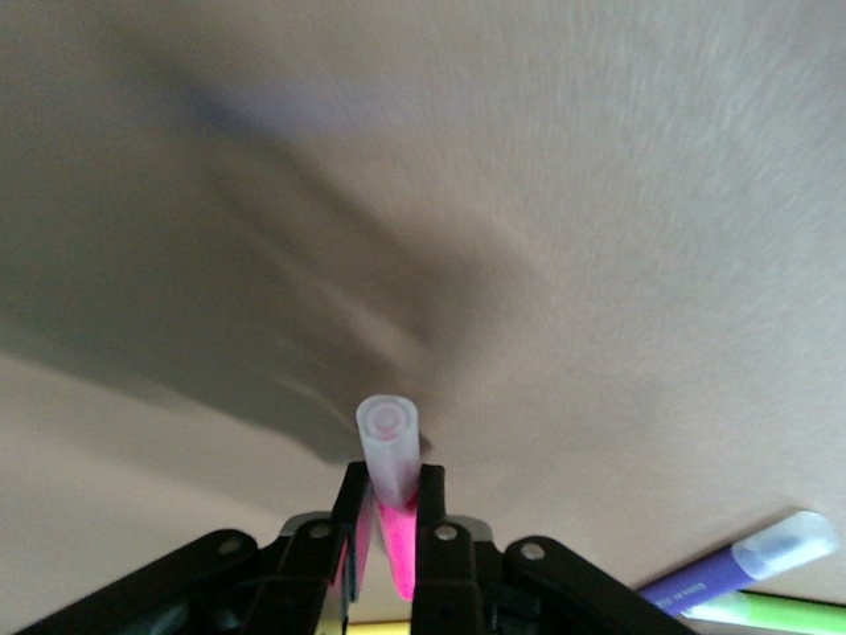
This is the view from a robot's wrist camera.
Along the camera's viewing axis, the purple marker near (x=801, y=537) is 19 centimetres out.
